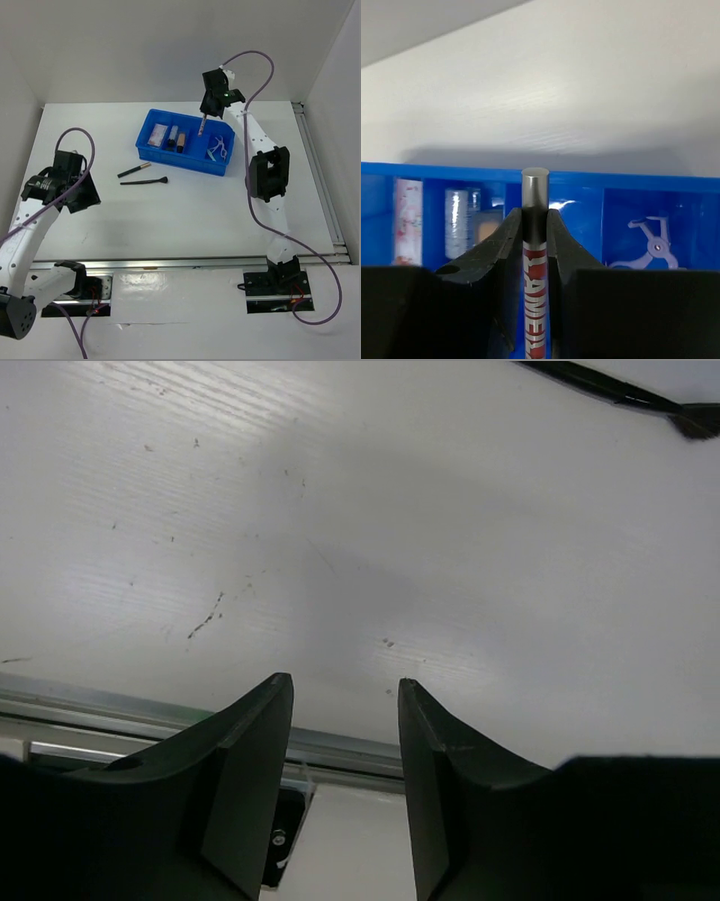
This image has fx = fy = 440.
The direct distance between the table at (338, 530) and the spot at (632, 518) works out to 8.2 inches.
The direct distance between the spot at (70, 760) and the spot at (178, 640) works out to 4.6 inches.
The direct distance between the spot at (379, 455) and the spot at (112, 417) works out to 5.8 inches.
The direct distance between the spot at (483, 635) and the spot at (202, 781) works out to 11.1 inches.
Of the spot at (632, 518) and the spot at (202, 781), the one farther from the camera is the spot at (632, 518).
From the camera, the spot at (70, 760) is more distant than the spot at (112, 417) by 2.7 inches.
The distance from the camera to the table at (338, 530) is 10.9 inches.
From where the picture was taken, the spot at (379, 455) is about 10.4 inches away.
